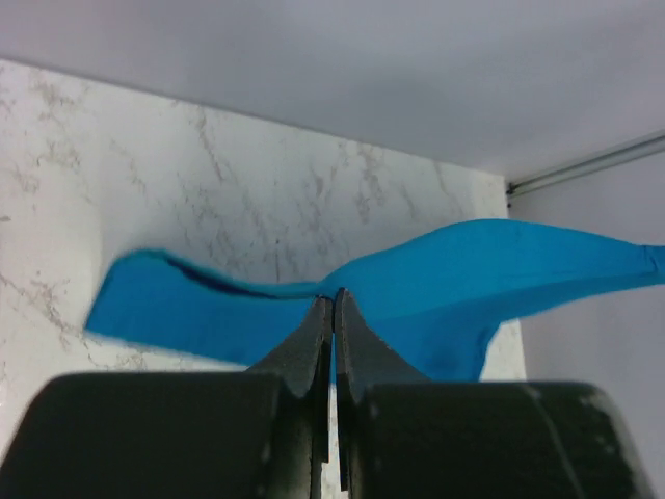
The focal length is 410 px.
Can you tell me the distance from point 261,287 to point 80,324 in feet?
0.654

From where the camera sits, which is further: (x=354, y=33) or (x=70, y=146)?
(x=70, y=146)

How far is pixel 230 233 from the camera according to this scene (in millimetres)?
523

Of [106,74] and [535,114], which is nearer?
[106,74]

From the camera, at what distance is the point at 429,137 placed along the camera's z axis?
656mm

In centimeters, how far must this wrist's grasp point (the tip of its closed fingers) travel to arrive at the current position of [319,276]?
43.3

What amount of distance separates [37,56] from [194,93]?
16.0cm

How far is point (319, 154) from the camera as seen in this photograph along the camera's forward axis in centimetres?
61.5

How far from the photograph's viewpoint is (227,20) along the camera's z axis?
0.388 metres

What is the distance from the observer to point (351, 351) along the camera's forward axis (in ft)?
0.301

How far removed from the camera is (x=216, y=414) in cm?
3.2

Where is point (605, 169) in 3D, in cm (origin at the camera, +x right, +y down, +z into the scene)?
(49.7, -15.1, 75.0)

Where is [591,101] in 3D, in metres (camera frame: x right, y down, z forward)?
(0.352, -0.208, 0.559)

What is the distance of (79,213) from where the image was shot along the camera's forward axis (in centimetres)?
43.7

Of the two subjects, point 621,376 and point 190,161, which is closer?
point 190,161

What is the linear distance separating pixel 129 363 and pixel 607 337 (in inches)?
30.62

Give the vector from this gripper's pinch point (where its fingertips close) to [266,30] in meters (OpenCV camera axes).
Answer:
(-0.070, -0.238, 0.254)

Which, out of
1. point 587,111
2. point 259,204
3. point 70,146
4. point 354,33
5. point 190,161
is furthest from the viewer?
point 587,111

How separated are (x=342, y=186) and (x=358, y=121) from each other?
0.100 m

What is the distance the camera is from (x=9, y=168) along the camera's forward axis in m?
0.411

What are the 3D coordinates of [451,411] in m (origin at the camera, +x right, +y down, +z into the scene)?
(0.009, 0.013, 0.032)

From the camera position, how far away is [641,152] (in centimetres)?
69.1

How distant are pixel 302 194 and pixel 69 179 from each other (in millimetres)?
285

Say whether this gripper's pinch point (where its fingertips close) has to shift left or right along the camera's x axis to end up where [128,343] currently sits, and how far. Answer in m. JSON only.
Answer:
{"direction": "left", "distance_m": 0.228}

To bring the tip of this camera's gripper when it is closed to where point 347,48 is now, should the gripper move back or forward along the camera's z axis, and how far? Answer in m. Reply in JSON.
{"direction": "forward", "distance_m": 0.285}

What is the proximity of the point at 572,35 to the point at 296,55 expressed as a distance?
29.3cm

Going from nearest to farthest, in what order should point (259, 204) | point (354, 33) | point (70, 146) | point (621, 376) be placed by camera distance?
point (354, 33) → point (70, 146) → point (259, 204) → point (621, 376)
